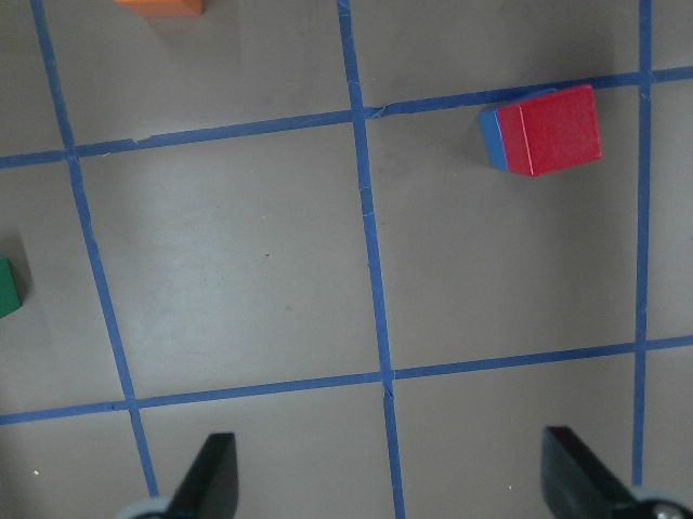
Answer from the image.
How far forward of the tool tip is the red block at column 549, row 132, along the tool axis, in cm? I'd say 18.2 cm.
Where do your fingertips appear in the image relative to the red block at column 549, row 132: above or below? The fingertips appear below the red block at column 549, row 132 in the image.
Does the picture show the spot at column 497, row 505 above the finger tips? No.
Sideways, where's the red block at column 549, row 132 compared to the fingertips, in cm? Maybe 11.8 cm right.
